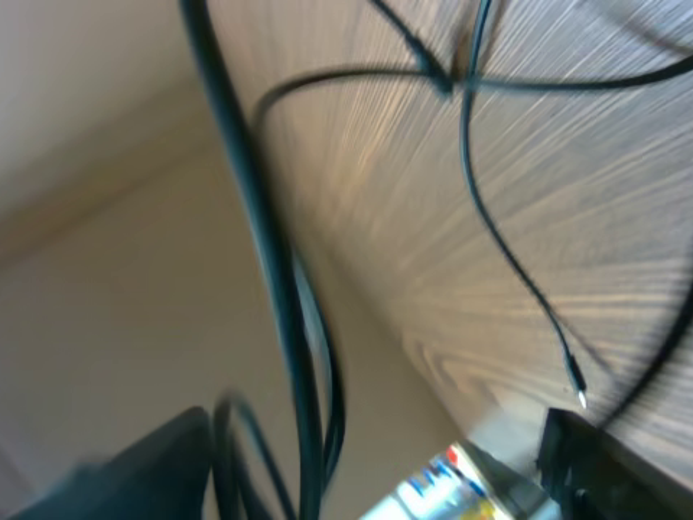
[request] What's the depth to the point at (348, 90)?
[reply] The depth is 32.2 cm.
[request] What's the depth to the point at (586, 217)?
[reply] The depth is 18.7 cm.
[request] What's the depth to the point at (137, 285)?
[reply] The depth is 77.6 cm.
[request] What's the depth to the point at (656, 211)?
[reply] The depth is 15.3 cm.
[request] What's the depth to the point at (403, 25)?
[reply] The depth is 21.9 cm.
